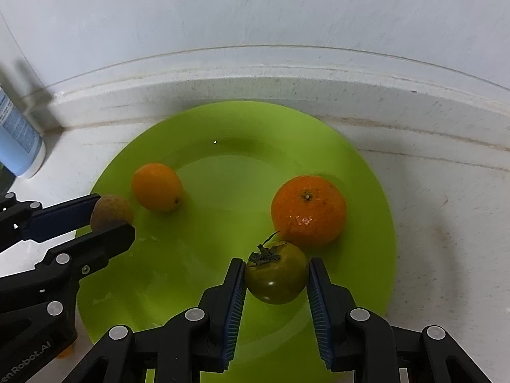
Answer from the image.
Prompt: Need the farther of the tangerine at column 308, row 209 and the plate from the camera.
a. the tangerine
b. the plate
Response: b. the plate

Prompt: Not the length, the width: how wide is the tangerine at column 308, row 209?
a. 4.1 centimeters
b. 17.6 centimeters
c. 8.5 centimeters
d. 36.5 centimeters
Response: a. 4.1 centimeters

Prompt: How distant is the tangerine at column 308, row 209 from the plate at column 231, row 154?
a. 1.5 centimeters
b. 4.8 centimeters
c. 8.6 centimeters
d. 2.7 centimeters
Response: c. 8.6 centimeters

